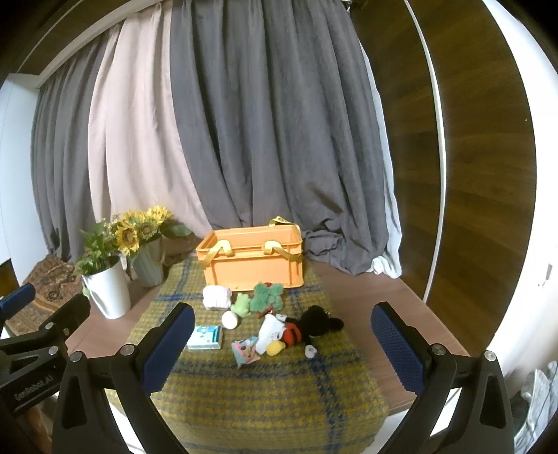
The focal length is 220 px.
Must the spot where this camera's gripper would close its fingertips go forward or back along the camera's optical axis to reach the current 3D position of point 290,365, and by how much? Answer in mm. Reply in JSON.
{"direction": "forward", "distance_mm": 220}

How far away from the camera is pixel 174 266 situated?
2.368 feet

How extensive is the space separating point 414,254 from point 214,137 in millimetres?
725

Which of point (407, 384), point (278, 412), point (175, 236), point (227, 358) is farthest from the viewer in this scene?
point (175, 236)

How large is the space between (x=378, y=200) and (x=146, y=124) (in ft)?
2.744

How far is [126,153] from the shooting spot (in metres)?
0.606

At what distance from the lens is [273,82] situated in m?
0.580

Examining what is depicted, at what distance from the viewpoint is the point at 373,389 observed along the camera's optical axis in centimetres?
27.2

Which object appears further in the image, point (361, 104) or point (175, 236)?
point (175, 236)

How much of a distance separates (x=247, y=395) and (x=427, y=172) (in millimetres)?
611

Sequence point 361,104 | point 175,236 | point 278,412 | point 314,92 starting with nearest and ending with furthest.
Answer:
point 278,412 < point 361,104 < point 314,92 < point 175,236

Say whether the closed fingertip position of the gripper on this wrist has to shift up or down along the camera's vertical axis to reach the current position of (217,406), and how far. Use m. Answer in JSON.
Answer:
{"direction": "down", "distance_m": 0.230}

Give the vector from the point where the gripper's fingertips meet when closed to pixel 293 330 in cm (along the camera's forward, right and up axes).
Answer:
(25.7, 1.9, -13.4)

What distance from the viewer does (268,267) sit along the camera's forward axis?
588 millimetres

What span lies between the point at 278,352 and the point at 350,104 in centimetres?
65.1

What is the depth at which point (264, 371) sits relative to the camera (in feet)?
1.109

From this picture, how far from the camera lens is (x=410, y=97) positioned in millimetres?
401

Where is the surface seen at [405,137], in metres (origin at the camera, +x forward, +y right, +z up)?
(0.479, 0.343, 0.288)

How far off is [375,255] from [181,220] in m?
0.699

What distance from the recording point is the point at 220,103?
57.8cm

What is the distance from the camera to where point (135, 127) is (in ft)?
1.964

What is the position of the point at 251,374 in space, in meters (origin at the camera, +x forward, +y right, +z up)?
(0.331, -0.056, -0.239)

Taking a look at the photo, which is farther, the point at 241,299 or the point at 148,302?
the point at 148,302

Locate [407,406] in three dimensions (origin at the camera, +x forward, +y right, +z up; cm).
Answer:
(22.5, 20.3, -26.8)

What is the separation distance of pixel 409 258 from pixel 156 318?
728mm

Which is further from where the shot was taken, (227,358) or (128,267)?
(128,267)

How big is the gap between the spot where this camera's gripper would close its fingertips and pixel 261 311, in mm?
389
